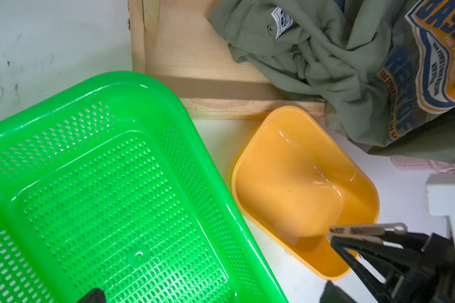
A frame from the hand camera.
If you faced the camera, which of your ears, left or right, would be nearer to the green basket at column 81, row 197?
right
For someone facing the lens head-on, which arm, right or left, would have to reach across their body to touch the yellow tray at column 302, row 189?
right
